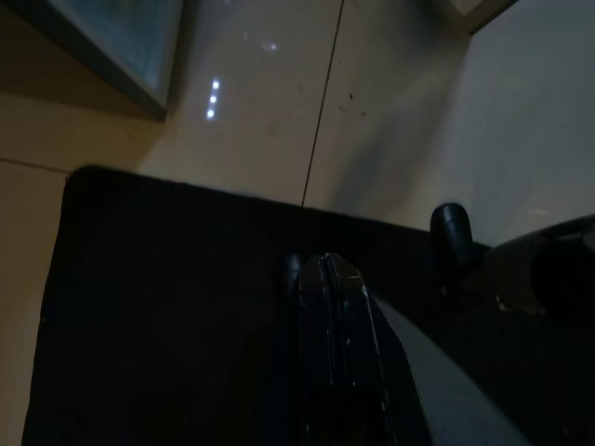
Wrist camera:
Which is closest to the camera between the surface at (112,60) and the surface at (328,287)? The surface at (328,287).
Which is closest to the camera between the surface at (442,181) and the surface at (161,59)? The surface at (161,59).
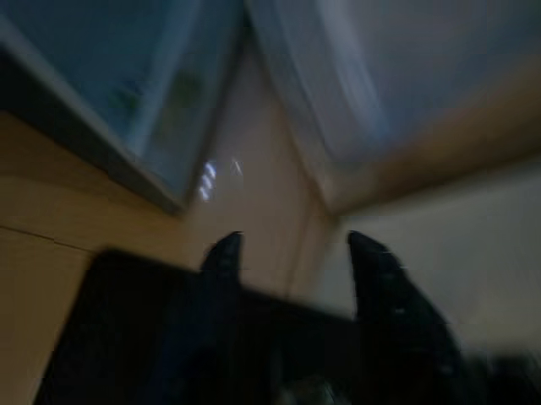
Which is closest to the camera between the surface at (52,359) and the surface at (251,78)? The surface at (52,359).
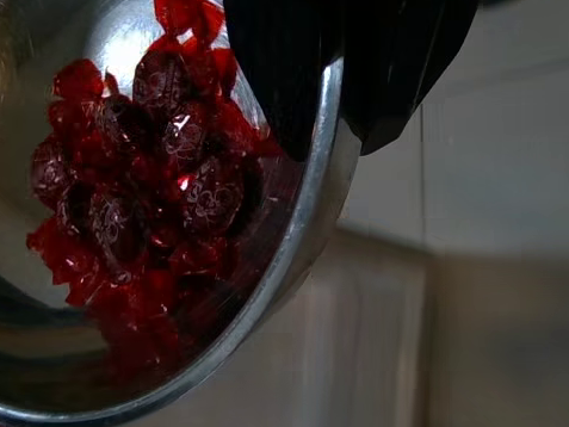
Which is closest to the camera between the surface at (10,14) and the surface at (162,255)? The surface at (162,255).
